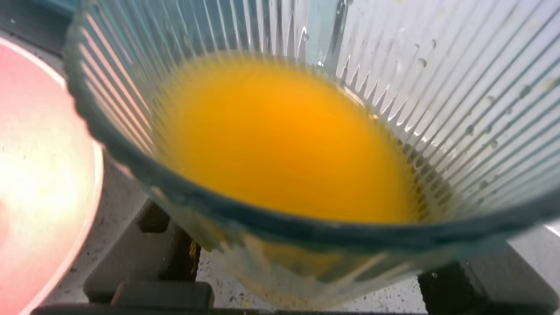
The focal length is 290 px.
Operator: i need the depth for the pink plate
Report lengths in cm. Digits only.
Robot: 14.1
